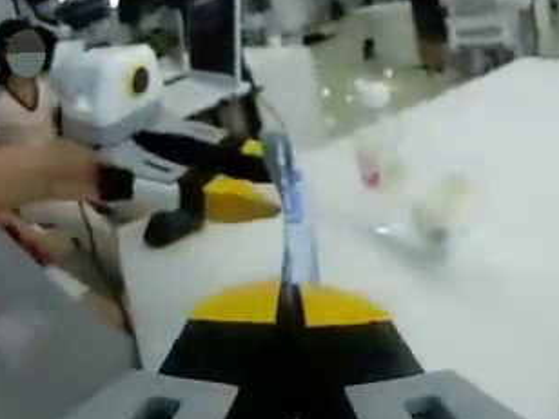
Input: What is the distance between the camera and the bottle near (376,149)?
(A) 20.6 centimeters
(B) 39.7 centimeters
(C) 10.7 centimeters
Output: B
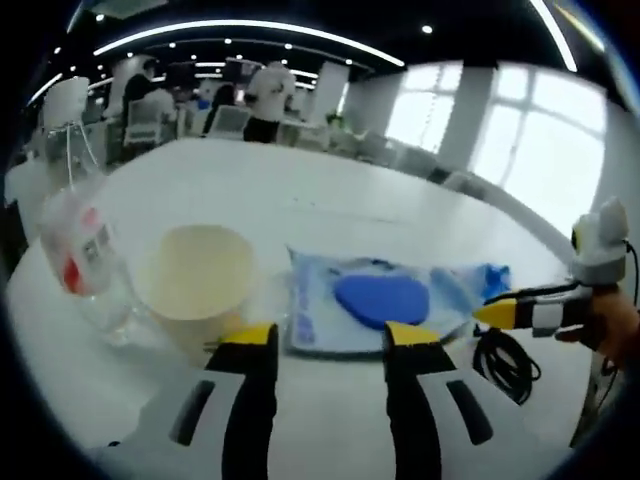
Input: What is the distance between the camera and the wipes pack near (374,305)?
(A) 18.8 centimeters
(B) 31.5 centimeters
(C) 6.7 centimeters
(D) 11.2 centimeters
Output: A
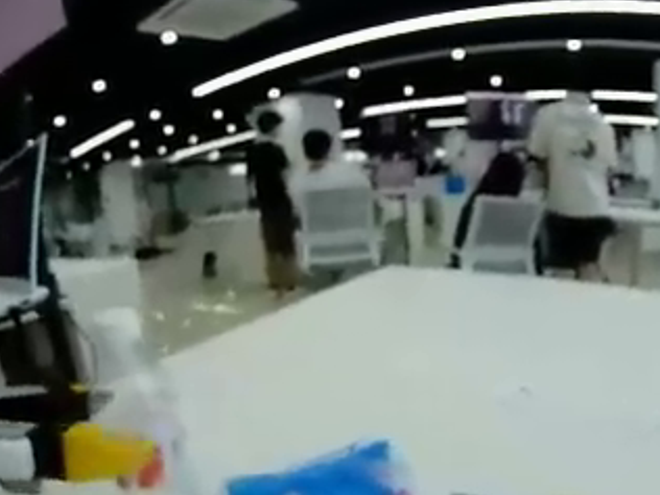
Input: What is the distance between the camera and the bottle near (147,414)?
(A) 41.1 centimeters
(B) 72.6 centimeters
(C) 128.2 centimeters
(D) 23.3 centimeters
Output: D
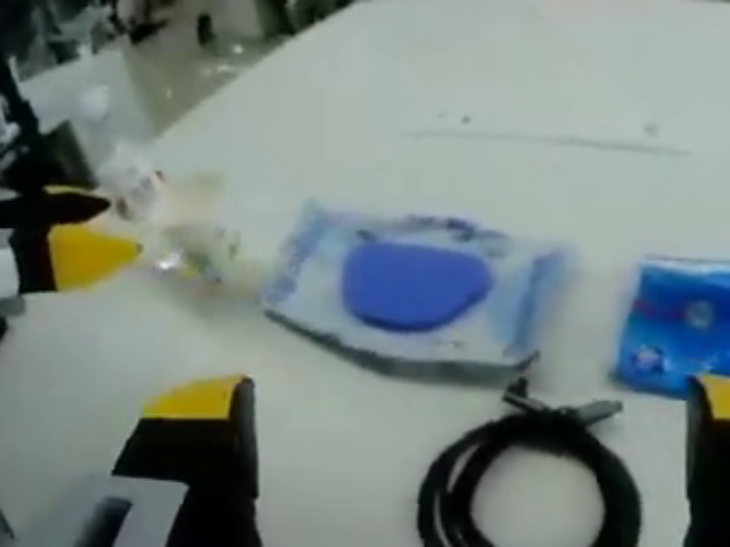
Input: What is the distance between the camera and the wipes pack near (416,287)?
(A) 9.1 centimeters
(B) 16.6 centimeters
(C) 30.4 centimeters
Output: C
